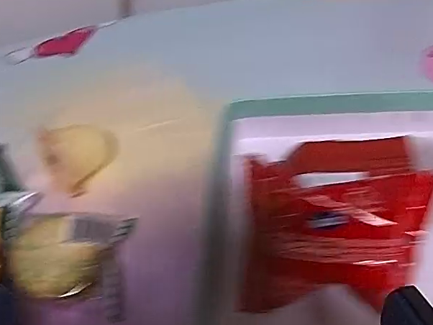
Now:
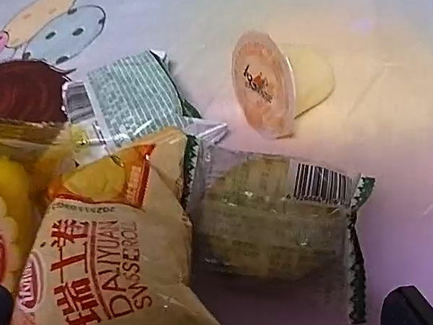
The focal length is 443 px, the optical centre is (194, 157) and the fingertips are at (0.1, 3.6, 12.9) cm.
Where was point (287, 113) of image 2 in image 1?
[71, 179]
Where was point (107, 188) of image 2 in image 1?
out of view
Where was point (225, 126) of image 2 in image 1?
[36, 193]
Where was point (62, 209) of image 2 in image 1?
out of view
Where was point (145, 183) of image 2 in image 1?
out of view
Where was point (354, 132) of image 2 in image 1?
[129, 183]
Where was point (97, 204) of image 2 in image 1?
out of view
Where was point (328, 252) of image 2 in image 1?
[92, 276]
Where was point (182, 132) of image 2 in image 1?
out of view
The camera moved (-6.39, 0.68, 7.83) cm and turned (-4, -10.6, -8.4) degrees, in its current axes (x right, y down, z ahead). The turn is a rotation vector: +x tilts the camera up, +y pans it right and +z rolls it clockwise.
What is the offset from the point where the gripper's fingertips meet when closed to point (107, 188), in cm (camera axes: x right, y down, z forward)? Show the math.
Match in image 1: out of view, so can't triangulate
Depth ≈ 13.5 cm
Right of the camera = (x - centre x) × depth / focal length = (107 - 194) × 13.5 / 443 = -2.7 cm
Down from the camera = (y - centre y) × depth / focal length = (188 - 157) × 13.5 / 443 = 0.9 cm
From the fingertips = (right, down, depth) - fingertips = (-2.7, 0.9, 13.5) - (0.1, 3.6, 12.9) = (-2.8, -2.7, 0.6) cm
Would the fingertips close on that exact spot? no
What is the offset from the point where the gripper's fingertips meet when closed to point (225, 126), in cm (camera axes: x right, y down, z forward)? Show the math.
Match in image 1: (36, 193)
Lens distortion: too large to triangulate
Depth ≈ 19.4 cm
Right of the camera = (x - centre x) × depth / focal length = (225 - 194) × 19.4 / 443 = 1.4 cm
Down from the camera = (y - centre y) × depth / focal length = (126 - 157) × 19.4 / 443 = -1.4 cm
From the fingertips = (right, down, depth) - fingertips = (1.4, -1.4, 19.4) - (0.1, 3.6, 12.9) = (1.3, -5.0, 6.5) cm
Would the fingertips close on that exact spot? no
